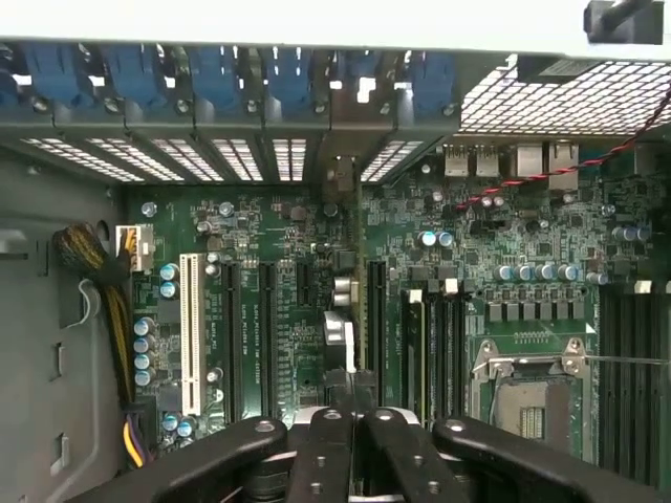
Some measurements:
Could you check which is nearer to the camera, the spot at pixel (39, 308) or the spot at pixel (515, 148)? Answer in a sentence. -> In the depth comparison of the spot at pixel (39, 308) and the spot at pixel (515, 148), the closer one is the spot at pixel (39, 308).
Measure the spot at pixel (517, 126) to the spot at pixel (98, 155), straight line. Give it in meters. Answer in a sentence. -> A string stretched from the spot at pixel (517, 126) to the spot at pixel (98, 155) would measure 0.179 meters.
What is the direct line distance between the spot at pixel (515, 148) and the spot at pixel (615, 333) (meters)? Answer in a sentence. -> In the real scene, the spot at pixel (515, 148) and the spot at pixel (615, 333) are separated by 0.134 meters, point to point.
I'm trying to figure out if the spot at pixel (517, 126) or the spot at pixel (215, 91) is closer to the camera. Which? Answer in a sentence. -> Checking the spot at pixel (517, 126) against the spot at pixel (215, 91), the one with less depth is the spot at pixel (215, 91).
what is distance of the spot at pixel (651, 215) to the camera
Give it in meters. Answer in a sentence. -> The distance between the lens and the spot at pixel (651, 215) is 0.254 meters.
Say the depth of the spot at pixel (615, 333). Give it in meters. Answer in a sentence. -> By my estimate, the spot at pixel (615, 333) is 0.251 meters from the camera.
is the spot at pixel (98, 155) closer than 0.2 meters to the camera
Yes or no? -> yes
